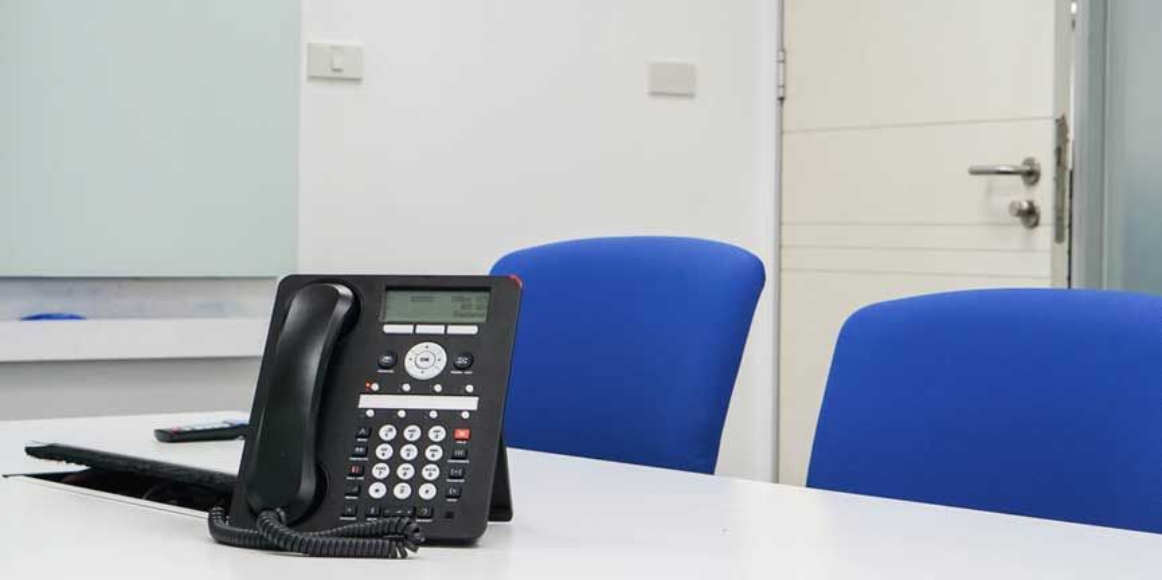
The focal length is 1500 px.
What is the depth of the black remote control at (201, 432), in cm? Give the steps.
Edges: (154, 436), (247, 428)
Physical span parallel to the image plane ≈ 10.1 cm
Span in the image = √((247 - 154)² + (436 - 428)²) = 93 px
Distance from the camera = focal length × physical span / span in the image = 1500 × 10.1 / 93 = 162.9 cm
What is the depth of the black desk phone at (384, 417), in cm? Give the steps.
Edges: (211, 514), (513, 512)
Physical span parallel to the image plane ≈ 22.4 cm
Span in the image = √((513 - 211)² + (514 - 512)²) = 302 px
Distance from the camera = focal length × physical span / span in the image = 1500 × 22.4 / 302 = 111.3 cm
